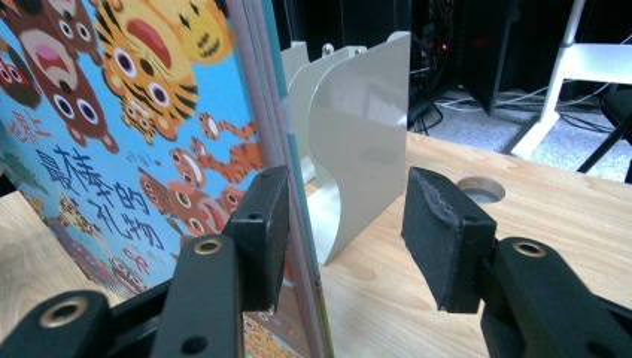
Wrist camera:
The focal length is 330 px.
Prompt: So how far is the spot at 458,293 from the spot at 538,142 in m? A rough figure will do. Leave out the unit.
Response: 1.67

Prompt: Checking: how far is the spot at 49,82 from the spot at 610,82 in m? A rough figure will do. Leave out the unit.
Response: 1.86

Prompt: dist the spot at 520,263 to the spot at 109,61 in m? A rough figure will do. Leave out the unit.
Response: 0.14

